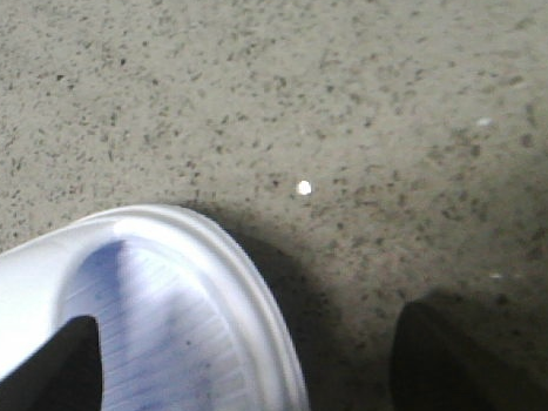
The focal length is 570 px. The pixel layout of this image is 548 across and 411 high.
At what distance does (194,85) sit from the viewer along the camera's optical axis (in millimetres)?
183

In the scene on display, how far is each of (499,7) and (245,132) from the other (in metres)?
0.073

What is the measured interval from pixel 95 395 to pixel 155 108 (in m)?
0.107

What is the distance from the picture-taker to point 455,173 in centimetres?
13.7

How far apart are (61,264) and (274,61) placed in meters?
0.084

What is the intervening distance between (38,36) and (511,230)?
0.636 ft

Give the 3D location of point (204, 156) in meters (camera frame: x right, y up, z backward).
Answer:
(-0.021, 0.015, -0.173)

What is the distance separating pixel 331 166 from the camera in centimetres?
15.2

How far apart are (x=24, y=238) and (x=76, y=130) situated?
1.68 inches

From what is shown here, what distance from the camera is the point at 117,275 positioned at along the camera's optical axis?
146 mm

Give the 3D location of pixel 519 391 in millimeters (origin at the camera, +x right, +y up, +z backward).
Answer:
(35, -26, -84)

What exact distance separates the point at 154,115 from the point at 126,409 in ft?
0.301

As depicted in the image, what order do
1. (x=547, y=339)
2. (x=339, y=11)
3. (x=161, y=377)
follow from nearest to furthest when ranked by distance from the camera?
1. (x=547, y=339)
2. (x=161, y=377)
3. (x=339, y=11)

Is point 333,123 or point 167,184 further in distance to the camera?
point 167,184

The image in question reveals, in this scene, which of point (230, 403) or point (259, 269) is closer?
point (230, 403)

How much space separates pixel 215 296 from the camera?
0.136m

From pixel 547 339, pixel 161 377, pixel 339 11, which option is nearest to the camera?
pixel 547 339

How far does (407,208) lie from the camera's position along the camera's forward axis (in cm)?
14.0

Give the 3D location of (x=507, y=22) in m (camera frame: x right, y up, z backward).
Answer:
(0.056, 0.044, -0.141)

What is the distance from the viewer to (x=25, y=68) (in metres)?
0.229

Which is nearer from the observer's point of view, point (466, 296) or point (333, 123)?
point (466, 296)

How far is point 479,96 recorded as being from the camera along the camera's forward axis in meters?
0.139

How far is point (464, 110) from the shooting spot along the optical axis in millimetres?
140
